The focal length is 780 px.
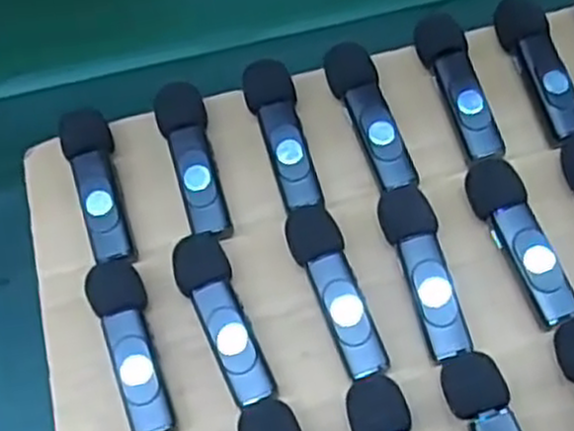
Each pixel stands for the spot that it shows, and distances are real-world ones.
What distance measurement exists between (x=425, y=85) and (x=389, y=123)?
0.102ft

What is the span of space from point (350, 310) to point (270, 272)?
1.54 inches

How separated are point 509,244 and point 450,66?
0.08 m

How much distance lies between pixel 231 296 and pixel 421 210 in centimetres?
7.6

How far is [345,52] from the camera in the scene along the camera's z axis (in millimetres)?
309

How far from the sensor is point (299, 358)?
0.28 meters

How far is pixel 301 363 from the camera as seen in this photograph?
0.28 metres

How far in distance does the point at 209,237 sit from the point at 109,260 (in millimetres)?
38

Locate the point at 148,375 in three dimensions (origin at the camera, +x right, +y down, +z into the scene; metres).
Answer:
(-0.047, 0.054, 0.265)

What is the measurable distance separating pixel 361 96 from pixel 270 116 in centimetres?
3.6

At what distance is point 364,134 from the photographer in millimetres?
296

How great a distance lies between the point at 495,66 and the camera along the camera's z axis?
12.62 inches

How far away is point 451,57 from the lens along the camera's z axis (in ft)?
0.99

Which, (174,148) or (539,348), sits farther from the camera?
(174,148)

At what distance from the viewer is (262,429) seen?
0.845 ft

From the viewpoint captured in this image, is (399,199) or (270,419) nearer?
(270,419)

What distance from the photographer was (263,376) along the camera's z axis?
0.27 metres

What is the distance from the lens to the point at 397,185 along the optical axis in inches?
11.45

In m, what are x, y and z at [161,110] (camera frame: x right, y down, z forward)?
(-0.049, -0.041, 0.305)

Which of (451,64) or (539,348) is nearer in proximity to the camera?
(539,348)

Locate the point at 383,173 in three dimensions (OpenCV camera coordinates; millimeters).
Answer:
(37, -16, 293)
